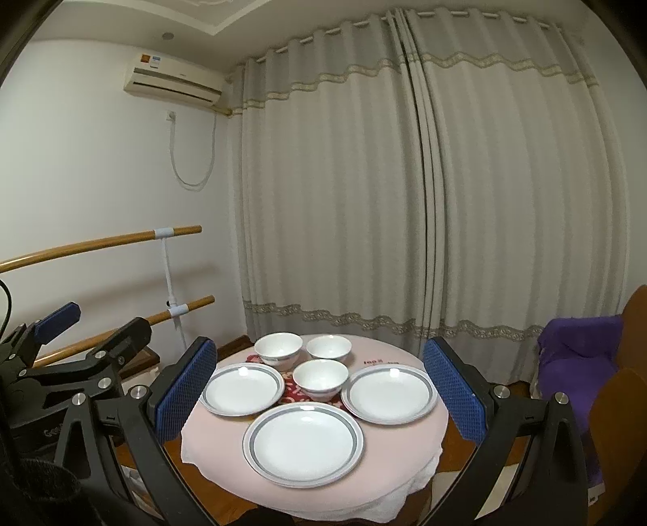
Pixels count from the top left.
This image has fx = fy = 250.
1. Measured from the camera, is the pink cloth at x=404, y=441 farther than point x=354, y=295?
No.
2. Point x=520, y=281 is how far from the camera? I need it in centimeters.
103.3 cm.
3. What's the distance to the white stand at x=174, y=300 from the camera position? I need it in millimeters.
1365 mm.
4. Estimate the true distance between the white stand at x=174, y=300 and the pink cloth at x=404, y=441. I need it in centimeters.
146.3 cm.
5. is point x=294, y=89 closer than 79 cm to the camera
No.
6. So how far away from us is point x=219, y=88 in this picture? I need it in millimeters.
1751 mm.
